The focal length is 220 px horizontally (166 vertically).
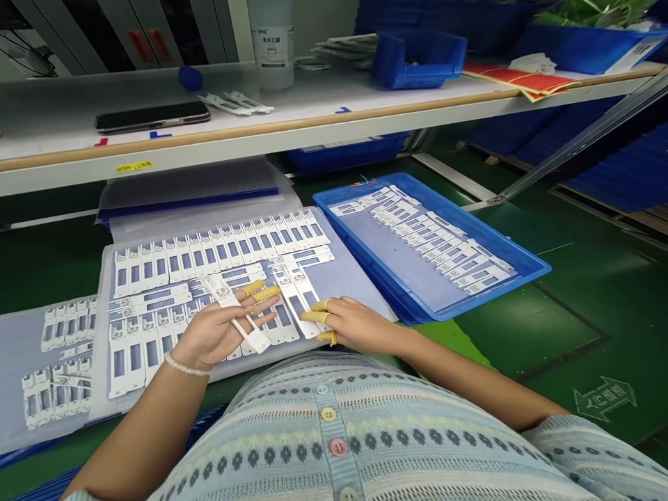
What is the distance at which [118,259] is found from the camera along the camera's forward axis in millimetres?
392

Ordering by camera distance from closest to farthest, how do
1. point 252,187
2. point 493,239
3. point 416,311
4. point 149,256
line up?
point 149,256
point 416,311
point 252,187
point 493,239

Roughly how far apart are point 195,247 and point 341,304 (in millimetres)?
354

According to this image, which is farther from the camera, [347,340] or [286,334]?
[286,334]

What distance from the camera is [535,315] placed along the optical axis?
1.677m

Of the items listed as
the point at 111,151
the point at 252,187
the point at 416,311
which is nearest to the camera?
the point at 111,151

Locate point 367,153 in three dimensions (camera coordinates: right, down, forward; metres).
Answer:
(0.151, -0.623, 1.100)

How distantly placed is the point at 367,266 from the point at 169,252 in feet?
1.582

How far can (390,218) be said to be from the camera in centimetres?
74.8

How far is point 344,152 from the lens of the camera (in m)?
1.042

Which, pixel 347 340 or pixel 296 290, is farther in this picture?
pixel 296 290

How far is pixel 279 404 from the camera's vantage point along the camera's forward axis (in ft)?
0.623

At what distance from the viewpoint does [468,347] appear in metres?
1.303

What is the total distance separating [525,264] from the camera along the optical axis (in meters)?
0.678

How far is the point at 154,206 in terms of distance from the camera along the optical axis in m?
0.537

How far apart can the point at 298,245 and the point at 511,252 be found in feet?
1.919

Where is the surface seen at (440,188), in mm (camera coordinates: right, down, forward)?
(511, -409, 1194)

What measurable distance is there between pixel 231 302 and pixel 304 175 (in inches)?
40.27

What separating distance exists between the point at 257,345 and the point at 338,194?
65.9cm

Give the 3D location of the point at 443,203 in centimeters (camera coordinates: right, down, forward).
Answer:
(34.3, -20.2, 77.7)

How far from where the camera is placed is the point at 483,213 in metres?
1.044

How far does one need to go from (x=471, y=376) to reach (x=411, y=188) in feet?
2.396

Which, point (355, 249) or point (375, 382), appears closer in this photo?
point (375, 382)
